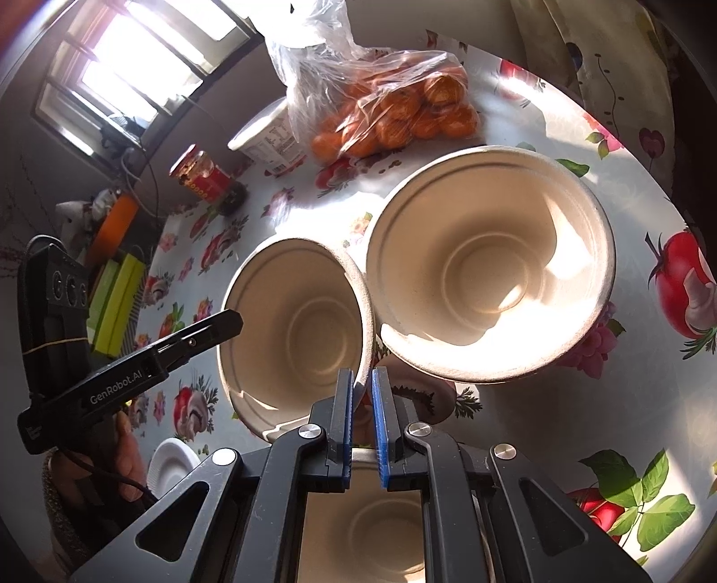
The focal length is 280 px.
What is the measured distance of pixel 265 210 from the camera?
35.1 centimetres

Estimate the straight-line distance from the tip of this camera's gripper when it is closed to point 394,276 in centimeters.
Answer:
5.9

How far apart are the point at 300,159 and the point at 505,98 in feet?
0.973

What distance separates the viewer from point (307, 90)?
237 mm

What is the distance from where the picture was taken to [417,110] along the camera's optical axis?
0.699 feet

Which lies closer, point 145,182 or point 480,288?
point 480,288

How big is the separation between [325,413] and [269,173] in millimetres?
441

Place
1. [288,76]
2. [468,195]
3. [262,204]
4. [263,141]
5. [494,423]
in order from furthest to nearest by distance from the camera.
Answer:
[262,204]
[263,141]
[288,76]
[468,195]
[494,423]

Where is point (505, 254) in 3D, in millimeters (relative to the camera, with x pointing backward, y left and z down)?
(-151, -91, -31)

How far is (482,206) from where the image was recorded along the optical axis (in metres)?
0.152

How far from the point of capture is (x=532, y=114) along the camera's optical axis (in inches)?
6.90

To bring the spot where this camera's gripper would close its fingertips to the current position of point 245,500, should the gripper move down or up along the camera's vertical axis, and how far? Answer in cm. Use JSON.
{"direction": "down", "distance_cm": 1.8}

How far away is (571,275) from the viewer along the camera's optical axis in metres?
0.109

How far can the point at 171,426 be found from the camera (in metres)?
0.284

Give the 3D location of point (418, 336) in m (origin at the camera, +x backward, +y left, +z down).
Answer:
(-0.125, -0.028, 0.014)

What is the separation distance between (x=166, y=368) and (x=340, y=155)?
0.892ft

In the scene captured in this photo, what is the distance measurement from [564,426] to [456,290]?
0.342ft

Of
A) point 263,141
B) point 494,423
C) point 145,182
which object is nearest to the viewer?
point 494,423

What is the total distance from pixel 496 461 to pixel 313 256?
0.513ft

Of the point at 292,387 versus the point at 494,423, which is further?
the point at 292,387

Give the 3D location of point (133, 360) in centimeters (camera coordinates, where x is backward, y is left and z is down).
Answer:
(-9.8, 10.8, 2.7)

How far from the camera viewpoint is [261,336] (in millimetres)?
194

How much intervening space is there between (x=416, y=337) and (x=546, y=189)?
0.110 meters

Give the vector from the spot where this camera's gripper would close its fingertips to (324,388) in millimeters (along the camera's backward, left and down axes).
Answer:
(-56, 25, 21)

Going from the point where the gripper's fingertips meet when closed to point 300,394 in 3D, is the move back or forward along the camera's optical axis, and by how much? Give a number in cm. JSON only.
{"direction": "forward", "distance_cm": 5.6}

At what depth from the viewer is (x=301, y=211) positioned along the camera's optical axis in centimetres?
29.8
